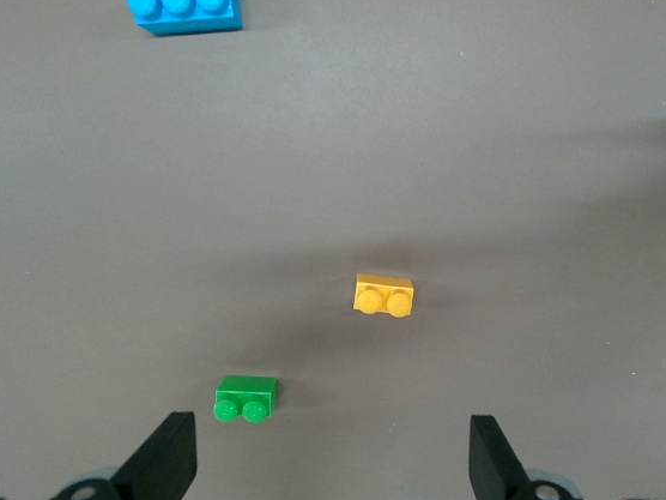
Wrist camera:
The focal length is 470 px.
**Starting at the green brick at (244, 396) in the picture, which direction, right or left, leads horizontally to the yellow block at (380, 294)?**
Right.

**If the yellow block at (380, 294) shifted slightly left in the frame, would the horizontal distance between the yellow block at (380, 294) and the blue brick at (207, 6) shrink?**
Yes.

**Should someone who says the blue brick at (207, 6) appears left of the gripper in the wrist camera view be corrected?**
No.

